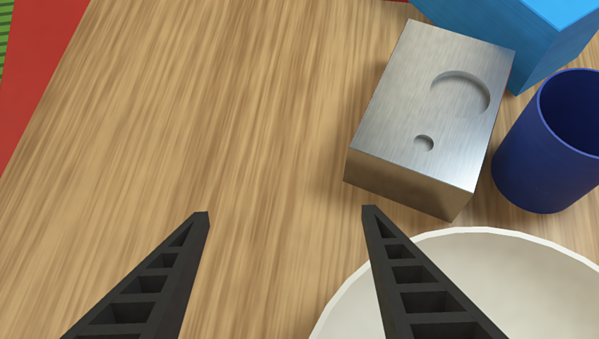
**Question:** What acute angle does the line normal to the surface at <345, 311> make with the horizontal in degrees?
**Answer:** 30 deg

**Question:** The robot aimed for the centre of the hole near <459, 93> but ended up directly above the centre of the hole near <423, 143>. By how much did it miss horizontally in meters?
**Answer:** 0.04 m

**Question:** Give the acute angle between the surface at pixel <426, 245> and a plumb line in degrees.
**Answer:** 20 deg

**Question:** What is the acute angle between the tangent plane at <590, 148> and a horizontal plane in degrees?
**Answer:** 89 deg

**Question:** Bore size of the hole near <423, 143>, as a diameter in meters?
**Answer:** 0.01 m

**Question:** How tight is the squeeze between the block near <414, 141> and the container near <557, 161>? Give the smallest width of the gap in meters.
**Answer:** 0.01 m

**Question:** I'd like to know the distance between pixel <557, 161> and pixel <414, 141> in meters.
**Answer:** 0.07 m

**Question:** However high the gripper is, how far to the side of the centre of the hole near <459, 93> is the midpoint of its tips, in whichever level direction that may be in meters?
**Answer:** 0.15 m

